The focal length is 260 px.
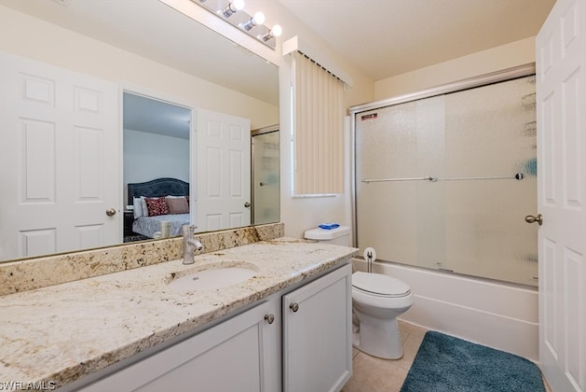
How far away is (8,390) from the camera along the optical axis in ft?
1.26

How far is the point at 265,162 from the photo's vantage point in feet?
5.32

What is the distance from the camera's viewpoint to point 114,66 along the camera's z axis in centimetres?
99

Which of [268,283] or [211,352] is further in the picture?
[268,283]

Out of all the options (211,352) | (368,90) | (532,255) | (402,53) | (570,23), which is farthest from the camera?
(368,90)

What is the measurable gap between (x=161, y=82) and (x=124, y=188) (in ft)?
1.65

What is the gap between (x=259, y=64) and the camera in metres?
1.57

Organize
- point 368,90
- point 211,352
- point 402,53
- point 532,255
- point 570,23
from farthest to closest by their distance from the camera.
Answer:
point 368,90, point 402,53, point 532,255, point 570,23, point 211,352

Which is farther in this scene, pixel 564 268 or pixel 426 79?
pixel 426 79

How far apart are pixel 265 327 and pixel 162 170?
2.58 ft

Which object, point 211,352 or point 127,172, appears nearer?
point 211,352

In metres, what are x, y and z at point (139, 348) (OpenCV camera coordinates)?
(-0.32, 0.31, 0.53)

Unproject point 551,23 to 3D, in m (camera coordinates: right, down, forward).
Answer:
(1.29, -0.86, 1.29)

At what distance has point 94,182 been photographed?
94cm

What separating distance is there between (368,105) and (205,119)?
1607mm

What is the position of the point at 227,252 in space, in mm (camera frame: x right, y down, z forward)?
(-325, 280, 1276)

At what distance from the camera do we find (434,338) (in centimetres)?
187

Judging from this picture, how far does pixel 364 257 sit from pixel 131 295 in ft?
5.95

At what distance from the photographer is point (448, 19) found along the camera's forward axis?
1.89m

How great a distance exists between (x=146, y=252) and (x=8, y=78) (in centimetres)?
70

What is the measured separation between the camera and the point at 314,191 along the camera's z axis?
1886 mm

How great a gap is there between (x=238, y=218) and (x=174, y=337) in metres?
0.86

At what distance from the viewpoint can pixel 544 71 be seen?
138 centimetres
